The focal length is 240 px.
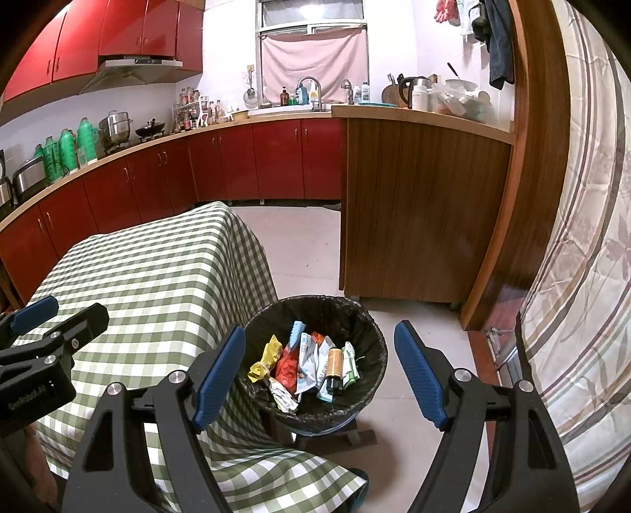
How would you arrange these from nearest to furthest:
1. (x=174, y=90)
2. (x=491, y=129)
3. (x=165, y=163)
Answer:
1. (x=491, y=129)
2. (x=165, y=163)
3. (x=174, y=90)

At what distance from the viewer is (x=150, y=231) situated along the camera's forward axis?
42.1 centimetres

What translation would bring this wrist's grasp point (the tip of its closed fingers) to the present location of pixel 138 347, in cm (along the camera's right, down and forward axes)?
(-19.1, 4.9, 6.1)

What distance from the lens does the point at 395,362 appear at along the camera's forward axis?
2.566ft

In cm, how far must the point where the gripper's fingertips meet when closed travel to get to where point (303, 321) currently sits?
30.5

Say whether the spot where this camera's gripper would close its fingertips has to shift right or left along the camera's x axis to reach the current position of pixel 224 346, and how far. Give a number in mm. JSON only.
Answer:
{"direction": "left", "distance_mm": 40}

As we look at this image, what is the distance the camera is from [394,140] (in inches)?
23.89

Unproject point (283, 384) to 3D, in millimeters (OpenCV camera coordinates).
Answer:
(-54, 179, 331)

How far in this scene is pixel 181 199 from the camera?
5.925 feet

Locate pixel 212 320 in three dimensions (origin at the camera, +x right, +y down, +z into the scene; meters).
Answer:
(-0.128, 0.065, 0.265)

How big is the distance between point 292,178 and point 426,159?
1.375 m

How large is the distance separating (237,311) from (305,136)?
1.581 metres

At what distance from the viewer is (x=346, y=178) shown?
2.362 feet

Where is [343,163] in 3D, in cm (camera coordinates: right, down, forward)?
(7.5, -32.2, 71.2)

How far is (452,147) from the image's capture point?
0.575 meters

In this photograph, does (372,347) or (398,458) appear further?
(398,458)

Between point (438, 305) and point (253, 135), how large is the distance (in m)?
1.719

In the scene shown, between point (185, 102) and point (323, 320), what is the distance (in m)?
2.708

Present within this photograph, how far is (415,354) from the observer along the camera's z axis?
0.087m

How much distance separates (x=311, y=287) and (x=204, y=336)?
3.029 feet

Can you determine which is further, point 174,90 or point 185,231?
point 174,90

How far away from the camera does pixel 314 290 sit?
1124 mm

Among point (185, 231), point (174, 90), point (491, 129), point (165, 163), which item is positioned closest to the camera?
point (185, 231)

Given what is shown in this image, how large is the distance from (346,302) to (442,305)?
31.38 inches

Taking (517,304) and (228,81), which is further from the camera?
(228,81)

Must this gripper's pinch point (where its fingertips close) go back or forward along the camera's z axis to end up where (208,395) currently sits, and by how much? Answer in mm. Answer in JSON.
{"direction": "back", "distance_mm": 62}

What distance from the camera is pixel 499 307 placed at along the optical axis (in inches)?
29.93
